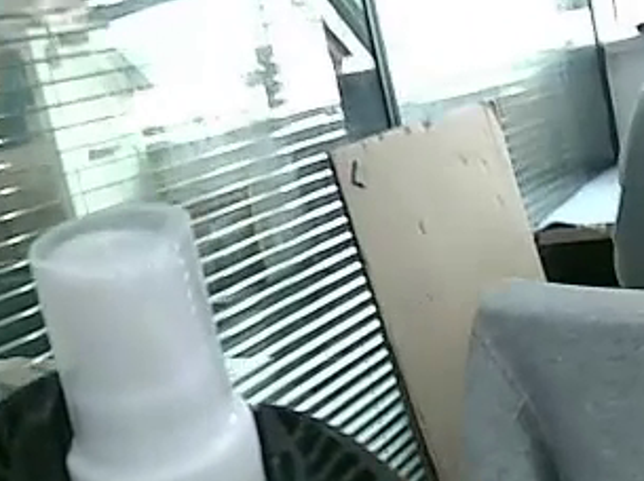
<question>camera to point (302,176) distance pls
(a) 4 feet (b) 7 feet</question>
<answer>(a) 4 feet</answer>
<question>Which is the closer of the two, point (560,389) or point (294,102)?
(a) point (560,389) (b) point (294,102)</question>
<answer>(a) point (560,389)</answer>
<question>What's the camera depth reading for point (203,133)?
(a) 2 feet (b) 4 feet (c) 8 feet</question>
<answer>(b) 4 feet</answer>
